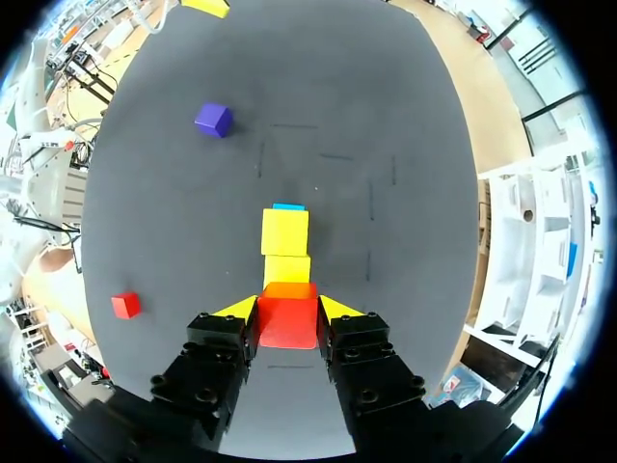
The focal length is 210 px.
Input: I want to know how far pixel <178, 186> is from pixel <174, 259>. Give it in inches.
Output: approximately 3.5 inches
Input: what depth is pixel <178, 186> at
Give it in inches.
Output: approximately 8.6 inches
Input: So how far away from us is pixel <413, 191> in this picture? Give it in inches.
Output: approximately 9.1 inches
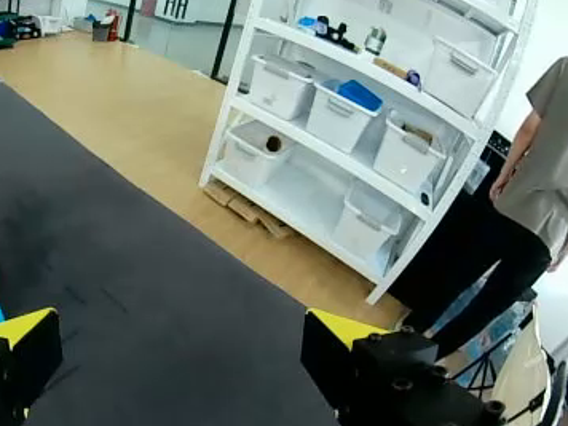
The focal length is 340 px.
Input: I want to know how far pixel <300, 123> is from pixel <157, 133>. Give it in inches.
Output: approximately 43.4 inches
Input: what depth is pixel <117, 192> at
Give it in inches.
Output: approximately 19.3 inches
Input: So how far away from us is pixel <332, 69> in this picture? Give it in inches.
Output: approximately 65.9 inches
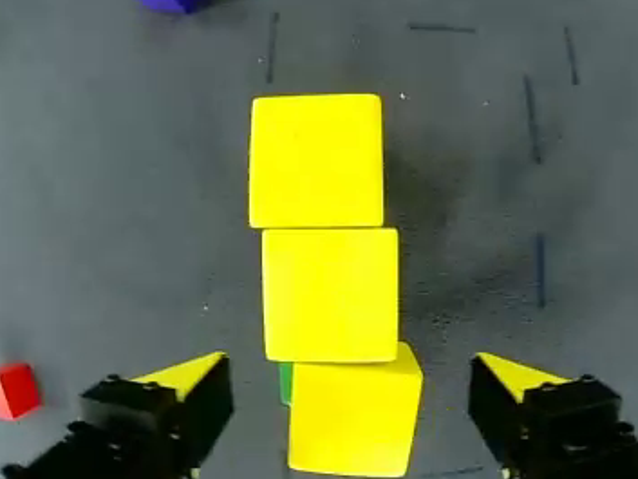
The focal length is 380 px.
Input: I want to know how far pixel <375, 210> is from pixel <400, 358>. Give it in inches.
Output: approximately 1.6 inches
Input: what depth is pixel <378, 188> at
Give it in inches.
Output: approximately 3.3 inches
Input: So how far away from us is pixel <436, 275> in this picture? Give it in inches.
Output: approximately 6.6 inches
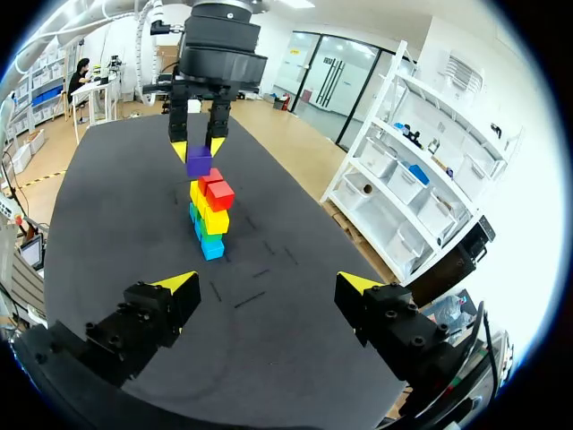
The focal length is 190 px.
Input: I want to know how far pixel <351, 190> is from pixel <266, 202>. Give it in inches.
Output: approximately 51.0 inches
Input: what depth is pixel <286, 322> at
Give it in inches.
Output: approximately 10.4 inches
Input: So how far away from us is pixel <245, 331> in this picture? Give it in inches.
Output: approximately 9.3 inches
